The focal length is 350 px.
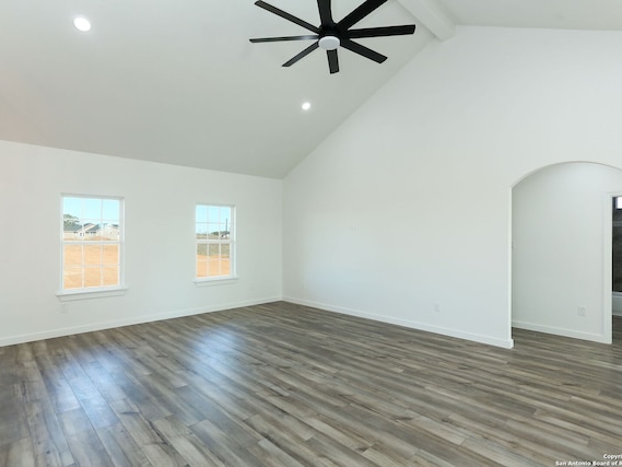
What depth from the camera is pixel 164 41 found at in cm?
392

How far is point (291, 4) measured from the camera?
4038 mm

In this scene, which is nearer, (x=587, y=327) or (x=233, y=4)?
(x=233, y=4)

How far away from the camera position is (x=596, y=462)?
89.0 inches

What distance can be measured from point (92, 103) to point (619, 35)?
240 inches

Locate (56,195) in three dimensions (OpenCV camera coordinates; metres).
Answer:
(-3.62, -0.54, 4.85)

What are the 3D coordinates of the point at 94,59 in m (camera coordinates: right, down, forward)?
(-2.42, -1.94, 3.83)

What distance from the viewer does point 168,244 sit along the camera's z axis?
603 cm

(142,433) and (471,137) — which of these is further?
(471,137)

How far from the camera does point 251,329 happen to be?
5320 millimetres

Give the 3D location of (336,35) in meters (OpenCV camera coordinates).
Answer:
(0.23, -1.82, 3.23)

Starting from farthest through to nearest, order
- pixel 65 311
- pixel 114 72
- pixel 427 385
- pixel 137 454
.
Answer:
pixel 65 311, pixel 114 72, pixel 427 385, pixel 137 454

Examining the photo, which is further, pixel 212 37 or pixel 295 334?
pixel 295 334

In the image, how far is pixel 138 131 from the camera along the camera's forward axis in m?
5.06

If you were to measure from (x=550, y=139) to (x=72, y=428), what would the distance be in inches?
219

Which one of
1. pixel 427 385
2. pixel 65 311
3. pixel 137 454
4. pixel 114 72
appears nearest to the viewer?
pixel 137 454

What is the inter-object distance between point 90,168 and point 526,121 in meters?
6.06

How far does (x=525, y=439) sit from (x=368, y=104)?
5194mm

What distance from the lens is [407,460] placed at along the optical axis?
2.23 meters

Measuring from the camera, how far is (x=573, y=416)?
283 centimetres

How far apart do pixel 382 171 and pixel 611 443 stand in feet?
14.3

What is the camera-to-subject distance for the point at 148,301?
18.9ft

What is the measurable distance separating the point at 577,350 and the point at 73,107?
7.05 meters
